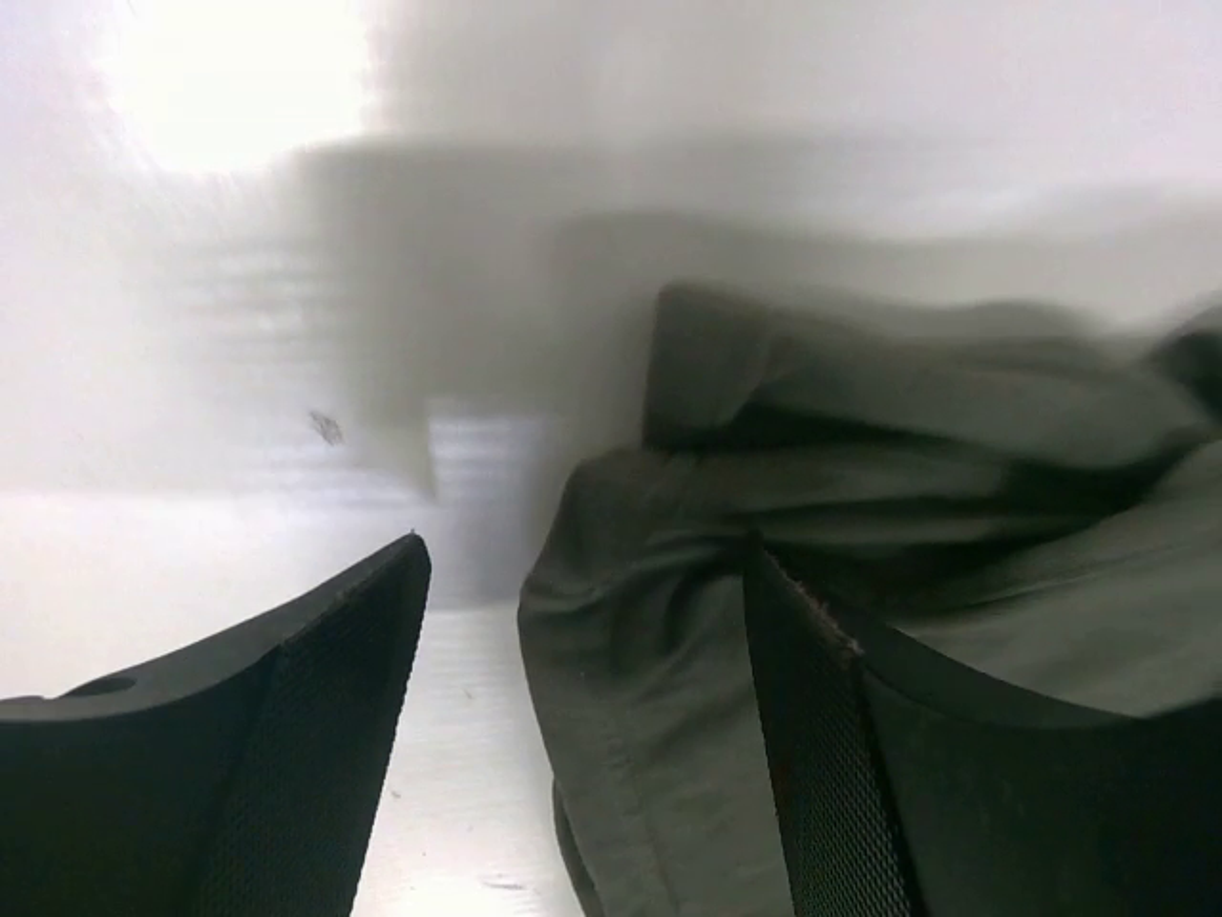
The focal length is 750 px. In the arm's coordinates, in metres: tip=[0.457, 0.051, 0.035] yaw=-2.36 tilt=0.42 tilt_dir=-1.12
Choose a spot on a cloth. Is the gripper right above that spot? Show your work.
Cloth: pixel (995, 482)
Spot straight below the gripper: (574, 544)
Gap right in the image ≈ 0.081 m
Gap up in the image ≈ 0.014 m
Image right, in the arm's axes = (cos(yaw), sin(yaw)) = (cos(-2.36), sin(-2.36)) = (-0.710, -0.704)
Image up, in the arm's axes = (-sin(yaw), cos(yaw)) = (0.704, -0.710)
Move = gap right · image right + gap up · image up = 0.081 · (-0.710, -0.704) + 0.014 · (0.704, -0.710) = (-0.048, -0.067) m
Goal = tip + move = (0.457, 0.051) + (-0.048, -0.067) = (0.409, -0.016) m
Length of the move = √((-0.048)² + (-0.067)²) = 0.082 m
Lined up (within 0.02 m)? 0.082 ≥ 0.02, so no
